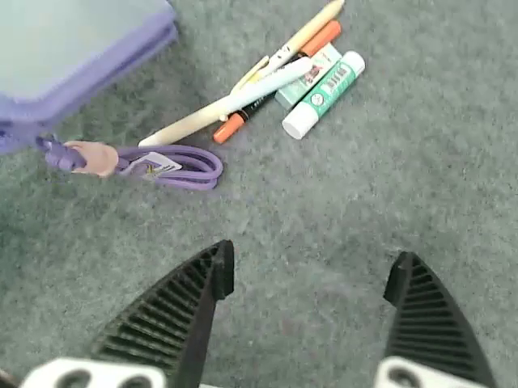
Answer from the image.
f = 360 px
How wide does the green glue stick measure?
0.019 m.
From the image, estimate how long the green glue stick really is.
0.085 m.
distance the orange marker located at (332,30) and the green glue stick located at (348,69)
0.039 m.
